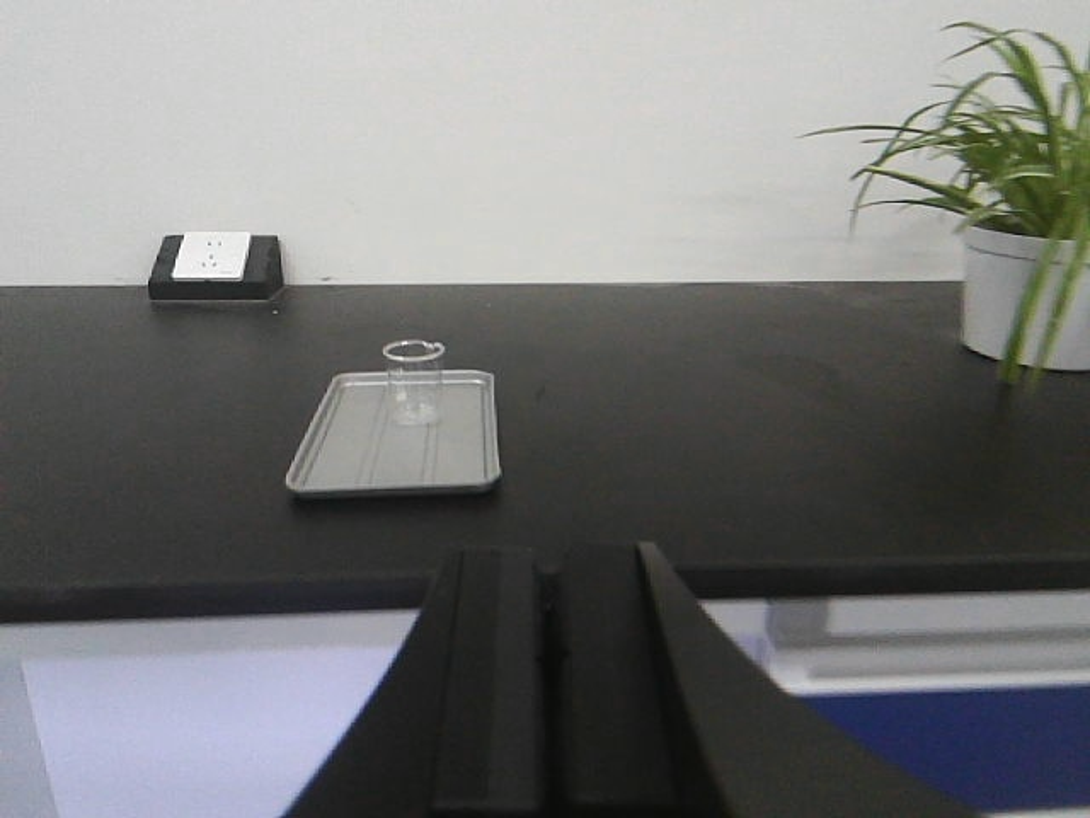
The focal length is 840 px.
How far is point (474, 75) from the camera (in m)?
1.100
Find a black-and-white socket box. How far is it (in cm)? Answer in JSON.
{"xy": [212, 263], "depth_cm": 108.6}
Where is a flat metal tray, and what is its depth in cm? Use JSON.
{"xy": [349, 464], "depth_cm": 60.8}
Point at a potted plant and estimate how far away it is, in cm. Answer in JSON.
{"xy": [1022, 222], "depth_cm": 83.3}
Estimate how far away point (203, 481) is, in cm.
59.8
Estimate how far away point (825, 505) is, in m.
0.579
